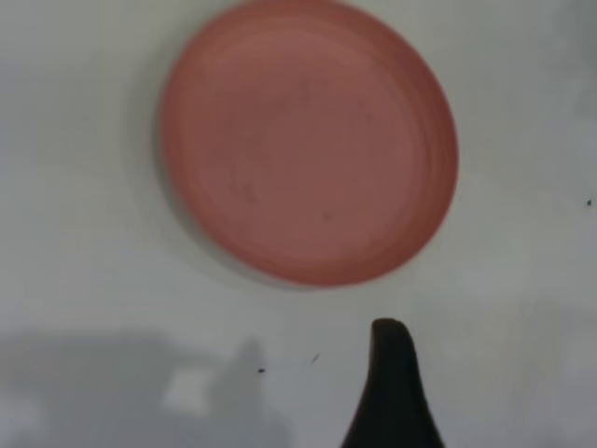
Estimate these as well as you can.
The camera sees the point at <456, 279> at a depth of 36.9 centimetres.
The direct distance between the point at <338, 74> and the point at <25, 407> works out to 25.8 centimetres.
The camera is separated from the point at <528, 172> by 40.7 centimetres.
